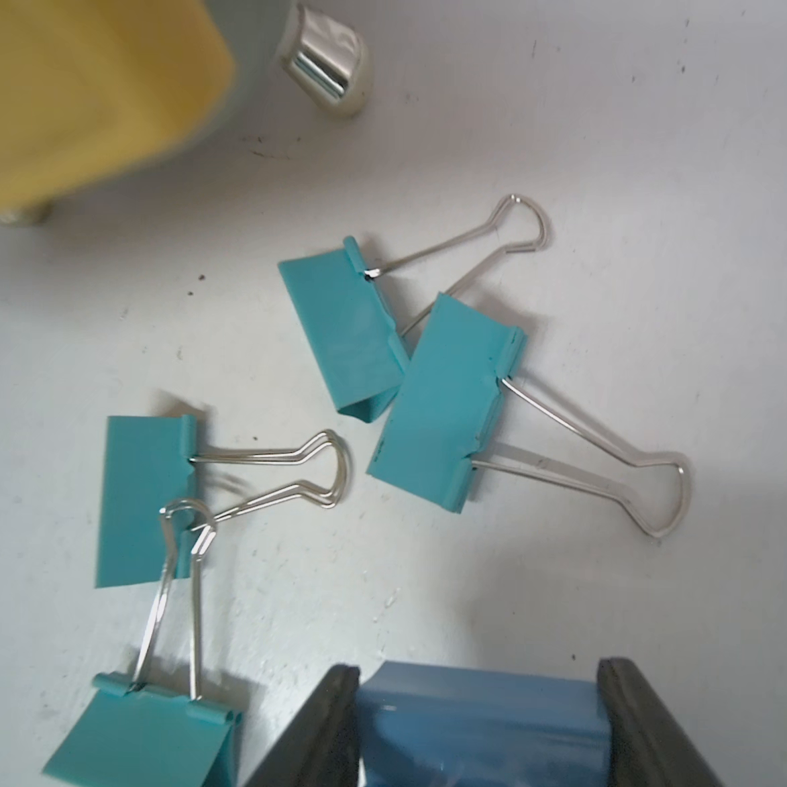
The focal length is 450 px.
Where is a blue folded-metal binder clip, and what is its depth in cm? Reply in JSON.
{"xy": [443, 421], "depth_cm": 11.6}
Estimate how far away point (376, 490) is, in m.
0.130
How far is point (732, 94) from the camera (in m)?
0.127
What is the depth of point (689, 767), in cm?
6.3
